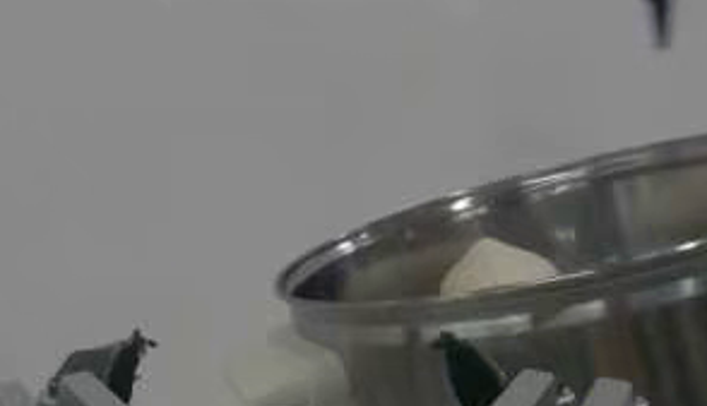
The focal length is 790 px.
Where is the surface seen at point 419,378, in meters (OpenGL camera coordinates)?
(0.024, -0.066, -0.308)

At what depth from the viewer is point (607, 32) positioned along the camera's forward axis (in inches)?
29.76

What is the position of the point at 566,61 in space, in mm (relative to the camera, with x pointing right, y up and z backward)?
(191, 131, -750)

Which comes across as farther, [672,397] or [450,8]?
[450,8]

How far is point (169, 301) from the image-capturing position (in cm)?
69.6

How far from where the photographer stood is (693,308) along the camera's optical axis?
27.9 cm

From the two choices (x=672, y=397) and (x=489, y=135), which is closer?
(x=672, y=397)

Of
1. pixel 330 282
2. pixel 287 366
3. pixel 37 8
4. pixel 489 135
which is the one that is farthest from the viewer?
pixel 489 135

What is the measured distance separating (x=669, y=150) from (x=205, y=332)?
0.412 m

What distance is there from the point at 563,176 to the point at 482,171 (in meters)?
0.229

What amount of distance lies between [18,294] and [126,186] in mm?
134

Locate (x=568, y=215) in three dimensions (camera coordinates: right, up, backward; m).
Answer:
(0.132, -0.007, -0.517)

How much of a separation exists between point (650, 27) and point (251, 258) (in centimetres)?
42.6

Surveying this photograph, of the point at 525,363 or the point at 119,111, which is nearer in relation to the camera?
the point at 525,363

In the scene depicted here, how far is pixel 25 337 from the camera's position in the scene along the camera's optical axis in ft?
2.199

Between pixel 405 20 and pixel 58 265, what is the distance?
0.375 meters

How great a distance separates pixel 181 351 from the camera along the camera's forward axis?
703 mm

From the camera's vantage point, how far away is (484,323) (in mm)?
292

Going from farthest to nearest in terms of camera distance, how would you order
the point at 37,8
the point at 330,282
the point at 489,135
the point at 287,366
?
the point at 489,135 > the point at 37,8 > the point at 330,282 > the point at 287,366

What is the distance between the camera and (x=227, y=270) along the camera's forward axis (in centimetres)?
70.4

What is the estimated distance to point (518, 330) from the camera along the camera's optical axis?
28.8 cm

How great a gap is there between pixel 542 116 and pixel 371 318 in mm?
483

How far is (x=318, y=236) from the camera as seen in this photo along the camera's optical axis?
2.364 ft
